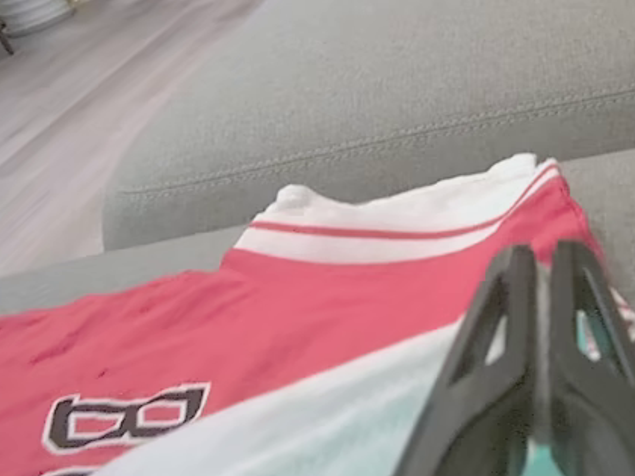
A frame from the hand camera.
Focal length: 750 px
Query: At what distance from the camera does the surface at (304, 64) appear?
Result: Depth: 64.0 cm.
Query: How much is the distance from the surface at (446, 472) to the garment seen at (20, 360)?
Result: About 31.9 cm.
Query: How much is the distance from the surface at (600, 123) to the surface at (167, 37)?
Result: My estimate is 232.2 cm.
